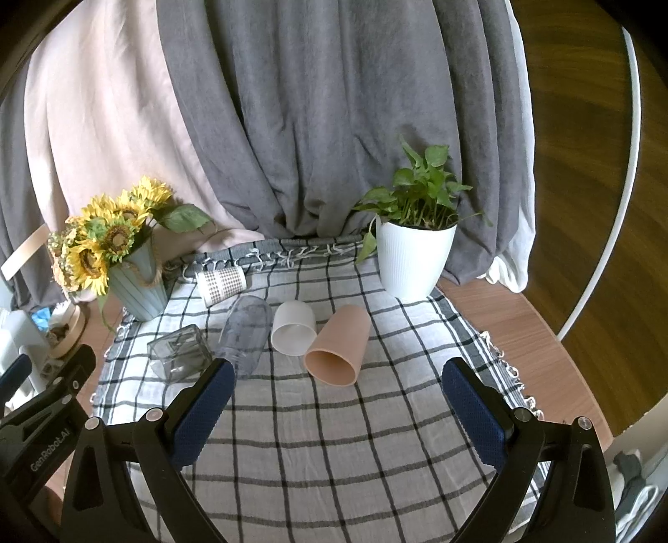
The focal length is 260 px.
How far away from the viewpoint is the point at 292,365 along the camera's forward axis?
37.2 centimetres

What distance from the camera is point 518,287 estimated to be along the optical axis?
0.48 metres

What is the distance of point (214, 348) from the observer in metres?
0.40

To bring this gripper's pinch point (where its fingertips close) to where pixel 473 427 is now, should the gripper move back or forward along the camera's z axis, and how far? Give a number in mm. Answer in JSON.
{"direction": "back", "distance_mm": 57}

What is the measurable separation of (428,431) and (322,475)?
0.14m

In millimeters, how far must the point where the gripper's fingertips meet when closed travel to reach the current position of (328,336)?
204

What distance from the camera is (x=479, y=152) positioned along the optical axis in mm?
349

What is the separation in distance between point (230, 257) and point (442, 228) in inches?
18.14

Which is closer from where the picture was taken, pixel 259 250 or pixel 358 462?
pixel 358 462

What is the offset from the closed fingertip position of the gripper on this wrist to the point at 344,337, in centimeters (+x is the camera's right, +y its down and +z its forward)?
(0.9, 2.9, 20.2)

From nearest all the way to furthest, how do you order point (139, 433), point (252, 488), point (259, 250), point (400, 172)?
point (139, 433) → point (252, 488) → point (400, 172) → point (259, 250)

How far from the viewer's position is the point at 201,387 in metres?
0.08

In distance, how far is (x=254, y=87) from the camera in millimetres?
335

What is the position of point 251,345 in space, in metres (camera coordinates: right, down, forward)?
(-0.121, 0.082, 0.343)

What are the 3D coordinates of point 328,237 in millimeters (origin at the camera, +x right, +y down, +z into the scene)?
(-19, -114, 582)

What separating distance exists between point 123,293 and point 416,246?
54.2 cm

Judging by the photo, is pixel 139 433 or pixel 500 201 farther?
pixel 500 201

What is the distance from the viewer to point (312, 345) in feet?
1.06

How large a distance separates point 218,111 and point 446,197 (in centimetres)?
41.0

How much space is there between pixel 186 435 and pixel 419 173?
0.38m

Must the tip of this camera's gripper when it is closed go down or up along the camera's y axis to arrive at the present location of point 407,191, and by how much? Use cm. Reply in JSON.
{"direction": "up", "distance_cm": 19.1}

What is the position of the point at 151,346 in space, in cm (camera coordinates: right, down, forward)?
(-28.8, 9.3, 31.6)

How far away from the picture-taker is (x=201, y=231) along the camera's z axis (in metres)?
0.54

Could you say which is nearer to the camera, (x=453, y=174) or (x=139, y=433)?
(x=139, y=433)

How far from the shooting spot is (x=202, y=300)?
0.49m

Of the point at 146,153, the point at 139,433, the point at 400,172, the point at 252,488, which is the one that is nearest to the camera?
the point at 139,433

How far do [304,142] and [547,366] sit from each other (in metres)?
0.61
